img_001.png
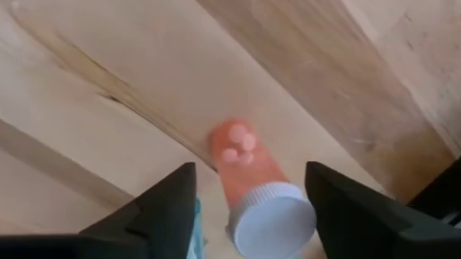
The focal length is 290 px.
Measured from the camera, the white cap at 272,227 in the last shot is 0.08 meters away.
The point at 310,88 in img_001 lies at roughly 0.14 meters from the camera.
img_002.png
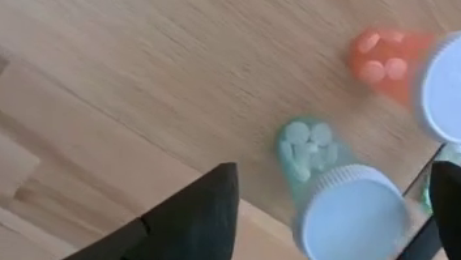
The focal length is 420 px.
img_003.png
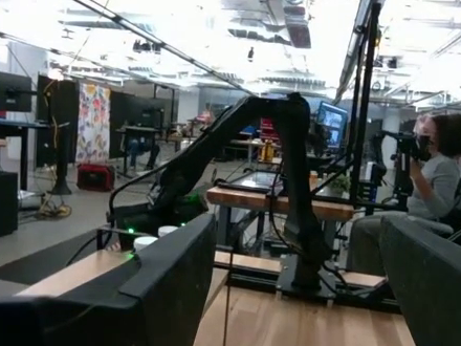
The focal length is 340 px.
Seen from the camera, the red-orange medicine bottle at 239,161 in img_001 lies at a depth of 0.12 meters.
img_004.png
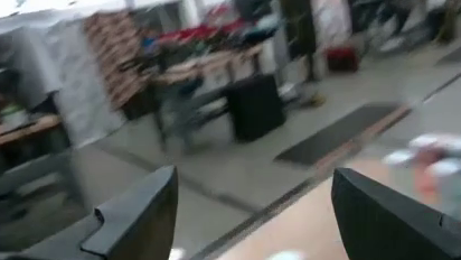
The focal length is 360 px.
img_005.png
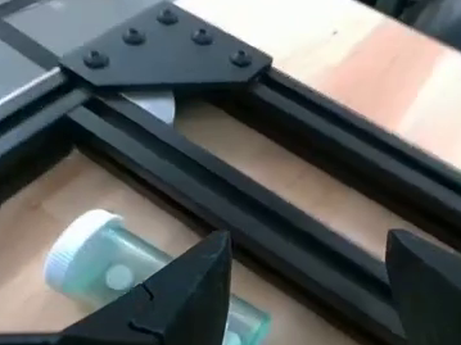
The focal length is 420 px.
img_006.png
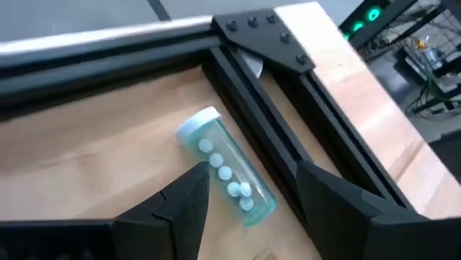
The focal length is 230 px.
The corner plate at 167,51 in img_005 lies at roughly 0.17 meters from the camera.
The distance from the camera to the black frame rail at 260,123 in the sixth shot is 0.14 meters.
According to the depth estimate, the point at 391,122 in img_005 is 0.19 meters from the camera.
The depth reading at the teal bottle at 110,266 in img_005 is 0.12 meters.
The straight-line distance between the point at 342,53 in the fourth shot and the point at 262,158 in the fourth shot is 2.58 meters.
